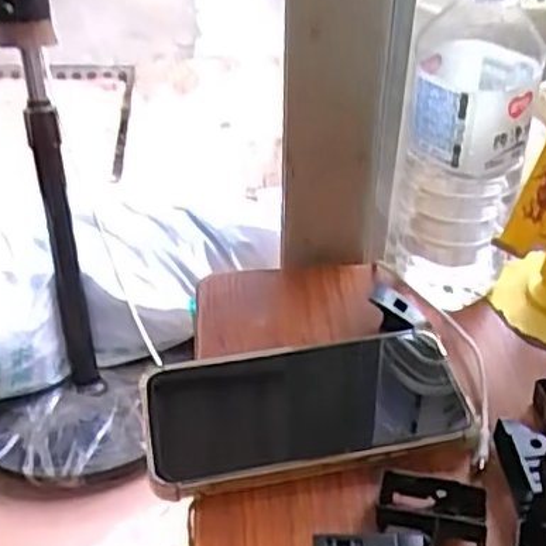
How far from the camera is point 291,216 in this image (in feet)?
1.720

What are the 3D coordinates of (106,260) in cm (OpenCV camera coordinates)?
(-25.1, -2.0, 121.3)

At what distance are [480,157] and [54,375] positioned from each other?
0.895 metres

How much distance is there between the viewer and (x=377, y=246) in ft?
1.937

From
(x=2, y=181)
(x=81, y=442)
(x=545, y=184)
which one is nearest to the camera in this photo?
(x=545, y=184)

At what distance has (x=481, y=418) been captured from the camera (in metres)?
0.406

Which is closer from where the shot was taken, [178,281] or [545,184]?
[545,184]

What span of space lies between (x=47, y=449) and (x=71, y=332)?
0.179 metres

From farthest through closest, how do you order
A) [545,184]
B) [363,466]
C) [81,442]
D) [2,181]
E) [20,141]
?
1. [20,141]
2. [2,181]
3. [81,442]
4. [545,184]
5. [363,466]

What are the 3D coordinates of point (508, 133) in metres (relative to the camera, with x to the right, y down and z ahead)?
(0.127, -0.075, 0.418)

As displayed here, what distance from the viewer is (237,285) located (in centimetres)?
50.7

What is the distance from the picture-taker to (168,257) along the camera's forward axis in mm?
1227

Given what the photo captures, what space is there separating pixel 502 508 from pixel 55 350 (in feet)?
2.922

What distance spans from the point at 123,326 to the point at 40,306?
0.122 meters

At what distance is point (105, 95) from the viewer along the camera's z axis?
6.415ft

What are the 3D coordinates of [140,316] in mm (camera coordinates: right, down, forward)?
(-193, 64, 1168)

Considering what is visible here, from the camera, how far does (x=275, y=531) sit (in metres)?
0.374

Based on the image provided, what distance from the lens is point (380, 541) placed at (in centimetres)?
34.2

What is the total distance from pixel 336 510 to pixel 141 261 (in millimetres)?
876

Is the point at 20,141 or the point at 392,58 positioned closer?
the point at 392,58

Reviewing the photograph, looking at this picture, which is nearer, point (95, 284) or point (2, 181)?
point (95, 284)

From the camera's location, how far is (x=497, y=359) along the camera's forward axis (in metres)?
0.520

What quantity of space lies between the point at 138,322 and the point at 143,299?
0.152ft
